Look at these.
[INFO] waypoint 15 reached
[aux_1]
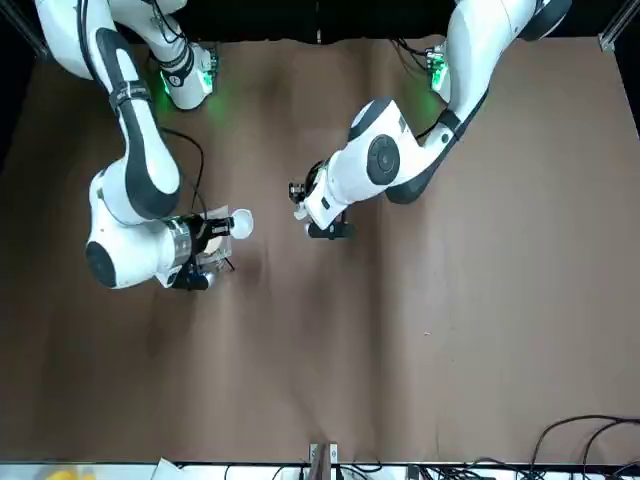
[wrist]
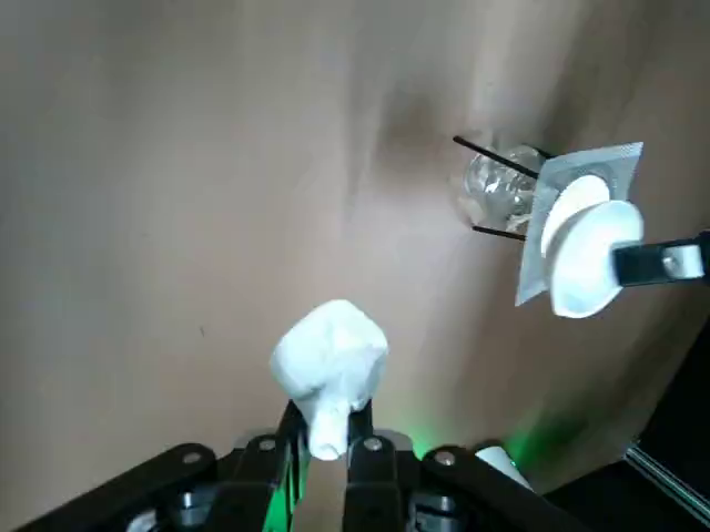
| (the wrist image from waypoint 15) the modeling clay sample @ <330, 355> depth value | 5 in |
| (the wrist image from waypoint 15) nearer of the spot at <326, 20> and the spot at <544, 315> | the spot at <326, 20> |
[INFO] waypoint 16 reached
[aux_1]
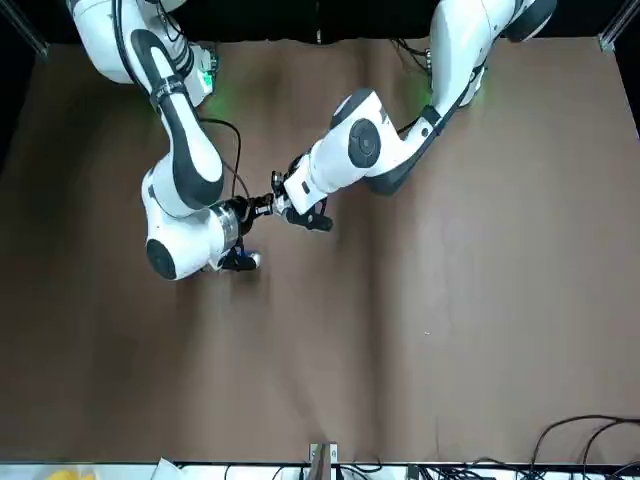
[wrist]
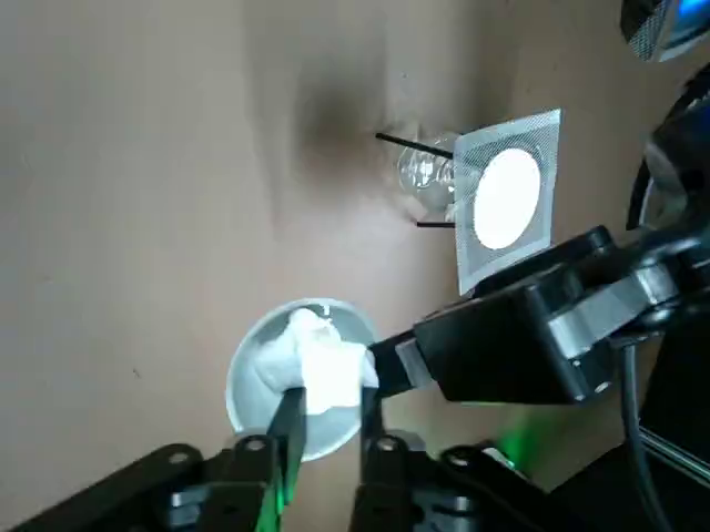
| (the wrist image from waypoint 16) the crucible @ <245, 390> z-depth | 7 in |
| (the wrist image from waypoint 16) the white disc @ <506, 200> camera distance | 13 in |
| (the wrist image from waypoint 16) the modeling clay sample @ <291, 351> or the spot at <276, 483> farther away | the modeling clay sample @ <291, 351> |
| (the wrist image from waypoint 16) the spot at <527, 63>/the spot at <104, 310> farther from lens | the spot at <527, 63> |
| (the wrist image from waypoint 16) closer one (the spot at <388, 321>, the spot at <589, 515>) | the spot at <388, 321> |
